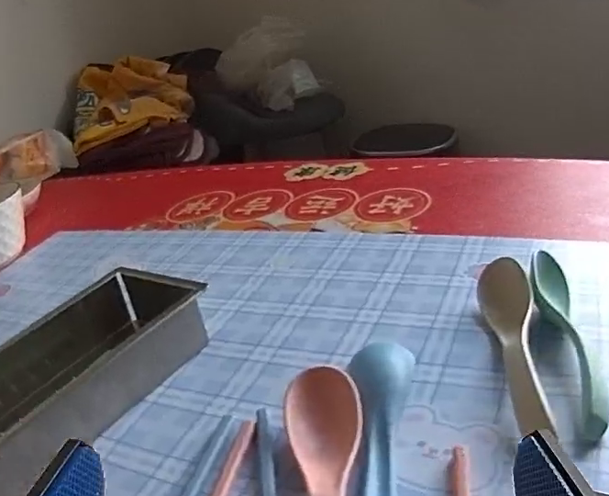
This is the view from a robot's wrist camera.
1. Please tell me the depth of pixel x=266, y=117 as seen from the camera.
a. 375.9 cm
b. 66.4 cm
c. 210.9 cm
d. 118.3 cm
d
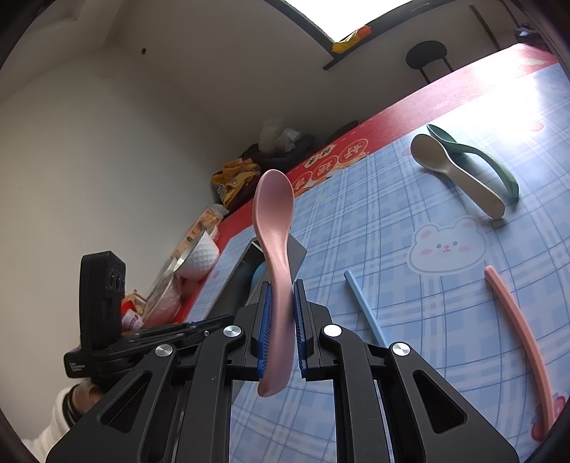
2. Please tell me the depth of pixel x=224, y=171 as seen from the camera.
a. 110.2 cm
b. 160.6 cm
a
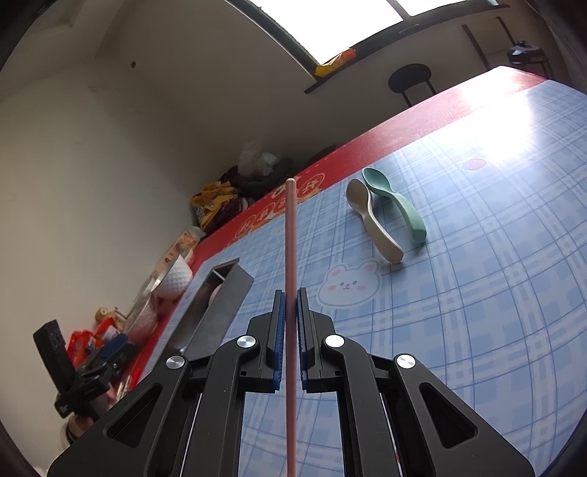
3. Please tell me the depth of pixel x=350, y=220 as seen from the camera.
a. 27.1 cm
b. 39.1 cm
a
